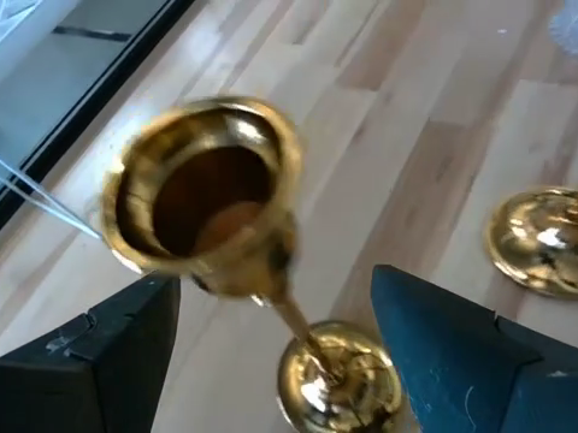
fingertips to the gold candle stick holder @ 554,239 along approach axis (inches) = 3.5
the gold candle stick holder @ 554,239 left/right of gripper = right
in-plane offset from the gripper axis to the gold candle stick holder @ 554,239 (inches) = 6.1 to the right / 0.9 down
